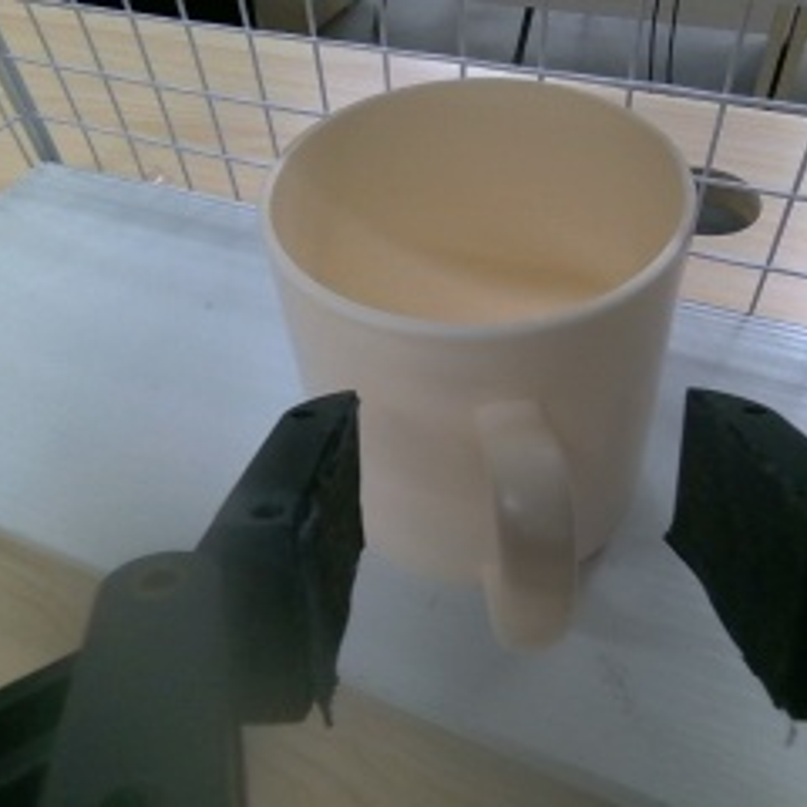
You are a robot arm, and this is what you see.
**Which way should the wrist camera pan, left or right, to bring the handle near (529, 580) to the middle of the image?**
Right

**Which of the mug near (479, 203) or the handle near (529, 580) would leave more free room in a box after being packed?**
The handle

**Which of the mug near (479, 203) or the handle near (529, 580) could a straight wire from the camera reach using the shorter length?**
The handle

